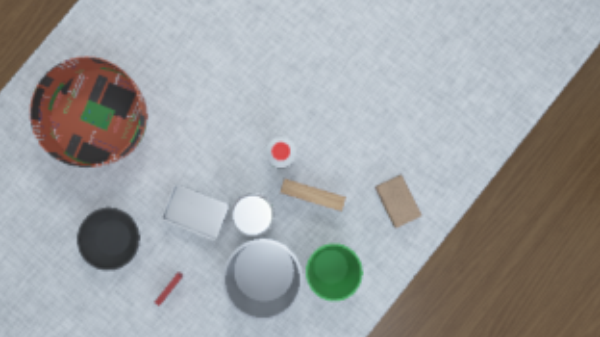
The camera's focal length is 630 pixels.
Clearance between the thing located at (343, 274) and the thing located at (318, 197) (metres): 0.055
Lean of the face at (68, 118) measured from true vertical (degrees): 90
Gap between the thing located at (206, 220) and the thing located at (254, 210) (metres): 0.012
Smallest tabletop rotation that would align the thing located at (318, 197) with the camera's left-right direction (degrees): 17
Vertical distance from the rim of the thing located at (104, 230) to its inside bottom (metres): 0.028
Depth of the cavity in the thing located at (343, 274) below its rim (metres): 0.067
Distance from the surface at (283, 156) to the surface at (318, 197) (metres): 0.117
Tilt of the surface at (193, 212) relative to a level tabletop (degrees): 0
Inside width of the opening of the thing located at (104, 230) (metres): 0.098
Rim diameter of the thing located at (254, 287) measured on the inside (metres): 0.117
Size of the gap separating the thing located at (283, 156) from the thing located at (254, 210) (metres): 0.051
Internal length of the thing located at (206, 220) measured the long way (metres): 0.095
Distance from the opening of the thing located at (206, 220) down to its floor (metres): 0.027
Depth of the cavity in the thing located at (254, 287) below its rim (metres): 0.099
